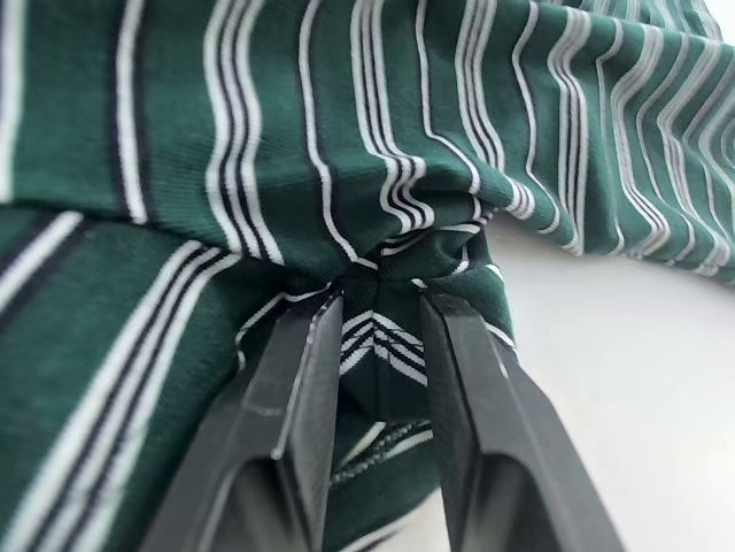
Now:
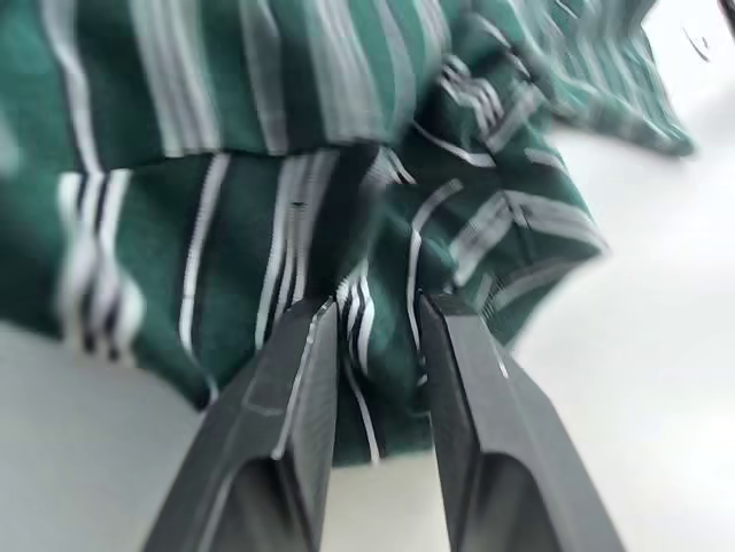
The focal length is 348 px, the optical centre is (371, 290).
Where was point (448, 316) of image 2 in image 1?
on the gripper
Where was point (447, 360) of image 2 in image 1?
on the gripper
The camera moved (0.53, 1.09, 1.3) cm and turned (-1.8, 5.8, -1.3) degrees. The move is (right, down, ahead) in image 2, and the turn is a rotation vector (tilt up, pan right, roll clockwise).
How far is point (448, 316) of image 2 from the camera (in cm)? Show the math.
Match in image 1: it moves with the camera, so can't triangulate
Depth by eye ≈ 7.3 cm
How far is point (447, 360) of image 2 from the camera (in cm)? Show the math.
Match in image 1: it moves with the camera, so can't triangulate
Depth by eye ≈ 6.4 cm
